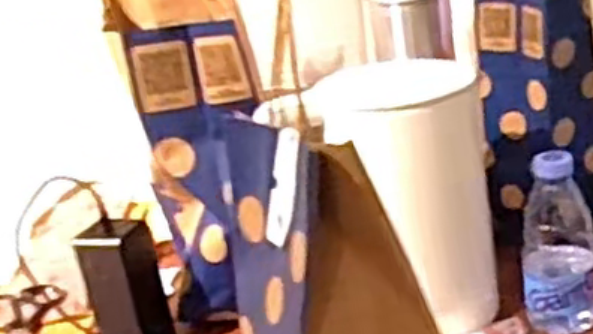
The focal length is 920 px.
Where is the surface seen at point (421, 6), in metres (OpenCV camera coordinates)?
(0.144, -0.183, 1.062)

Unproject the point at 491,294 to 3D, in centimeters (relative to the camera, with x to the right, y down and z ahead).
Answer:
(17.9, 11.6, 82.3)

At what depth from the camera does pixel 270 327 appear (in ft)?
1.82

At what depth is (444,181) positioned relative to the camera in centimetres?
76.5

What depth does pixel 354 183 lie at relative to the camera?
50.0cm

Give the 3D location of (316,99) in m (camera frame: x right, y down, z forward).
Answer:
(0.018, -0.055, 0.776)

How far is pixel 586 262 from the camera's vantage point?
793 millimetres

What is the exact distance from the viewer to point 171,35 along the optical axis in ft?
2.65

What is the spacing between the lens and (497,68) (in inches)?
35.87

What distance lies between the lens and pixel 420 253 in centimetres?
75.9

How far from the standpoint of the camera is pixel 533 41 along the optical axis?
34.06 inches

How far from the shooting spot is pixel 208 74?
81.0cm
